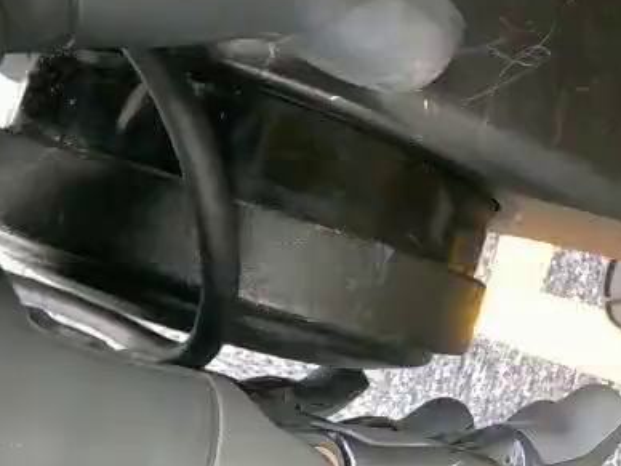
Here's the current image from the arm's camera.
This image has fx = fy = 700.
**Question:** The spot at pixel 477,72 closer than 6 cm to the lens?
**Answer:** No

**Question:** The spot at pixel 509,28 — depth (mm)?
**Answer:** 129 mm

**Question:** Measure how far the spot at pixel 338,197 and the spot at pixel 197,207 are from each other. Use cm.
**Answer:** 2.6 cm

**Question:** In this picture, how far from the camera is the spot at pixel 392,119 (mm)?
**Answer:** 124 mm

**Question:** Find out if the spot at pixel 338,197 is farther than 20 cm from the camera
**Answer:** No

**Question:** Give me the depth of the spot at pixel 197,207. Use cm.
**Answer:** 11.7 cm

